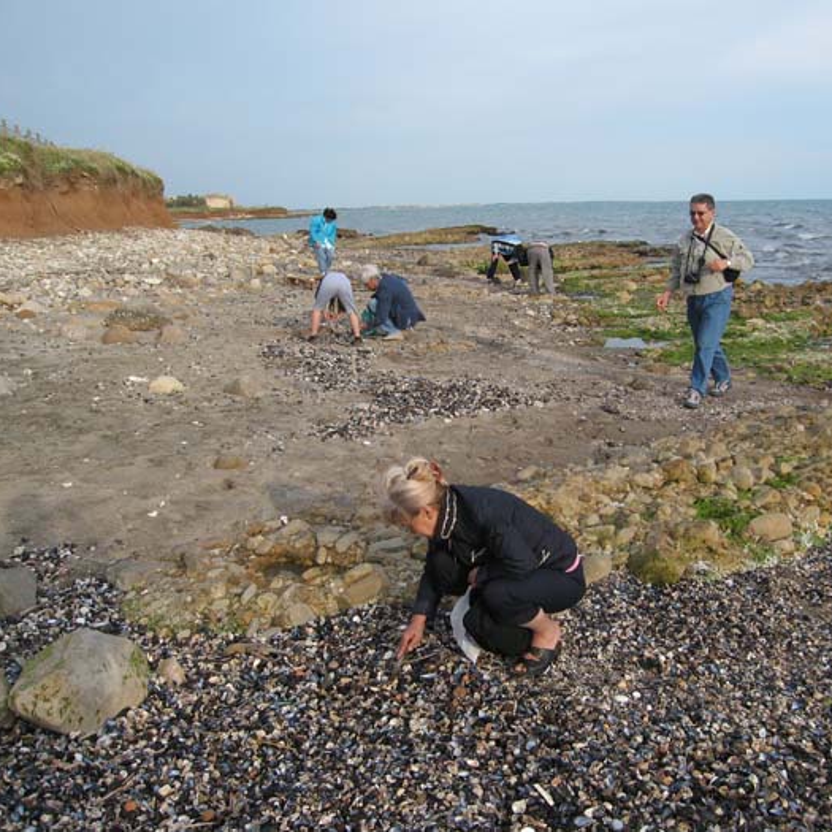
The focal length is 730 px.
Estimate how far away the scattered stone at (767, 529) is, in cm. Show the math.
Edges: (748, 527), (793, 527)
Physical span ≈ 37.2 cm
Apparent span = 793 − 748 = 45 px
Distance from the camera = focal length × physical span ÷ apparent span = 730 × 37.2 ÷ 45 = 603.5 cm
